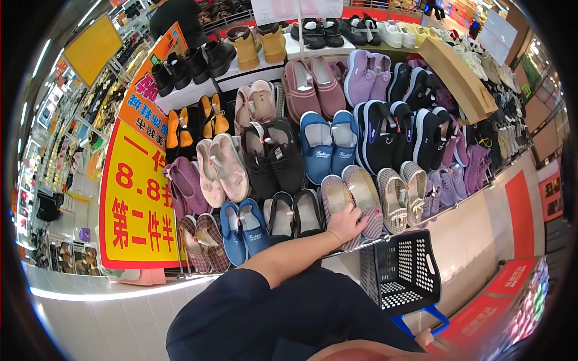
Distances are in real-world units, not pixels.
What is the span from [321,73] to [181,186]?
639 millimetres

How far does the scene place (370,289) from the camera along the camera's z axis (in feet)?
2.922

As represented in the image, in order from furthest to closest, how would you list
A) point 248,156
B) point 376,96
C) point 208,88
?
point 208,88 > point 376,96 > point 248,156

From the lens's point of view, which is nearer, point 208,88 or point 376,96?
point 376,96

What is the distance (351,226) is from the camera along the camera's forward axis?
1.614ft

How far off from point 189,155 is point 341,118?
708mm

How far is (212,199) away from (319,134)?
0.416 m

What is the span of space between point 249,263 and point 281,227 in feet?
0.851

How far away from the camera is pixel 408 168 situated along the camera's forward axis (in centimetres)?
49.2

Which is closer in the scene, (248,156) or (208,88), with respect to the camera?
(248,156)

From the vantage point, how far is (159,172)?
61.3 centimetres

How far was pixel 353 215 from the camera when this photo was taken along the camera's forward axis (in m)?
0.499

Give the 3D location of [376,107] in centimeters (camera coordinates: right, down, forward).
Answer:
(24.1, -21.3, 47.5)

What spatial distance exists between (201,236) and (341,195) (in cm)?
50.0

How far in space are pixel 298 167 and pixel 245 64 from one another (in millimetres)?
439

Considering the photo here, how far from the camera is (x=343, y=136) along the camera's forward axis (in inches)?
23.06

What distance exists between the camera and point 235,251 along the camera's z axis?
1.927ft

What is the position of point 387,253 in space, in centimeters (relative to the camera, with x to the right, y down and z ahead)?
(71.8, 56.2, 121.1)

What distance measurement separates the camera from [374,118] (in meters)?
0.494

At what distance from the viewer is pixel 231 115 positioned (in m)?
0.707

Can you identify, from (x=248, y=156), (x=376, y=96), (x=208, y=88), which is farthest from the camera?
(x=208, y=88)

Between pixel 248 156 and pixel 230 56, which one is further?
pixel 230 56

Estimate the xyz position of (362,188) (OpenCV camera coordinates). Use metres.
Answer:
(0.215, 0.025, 0.546)
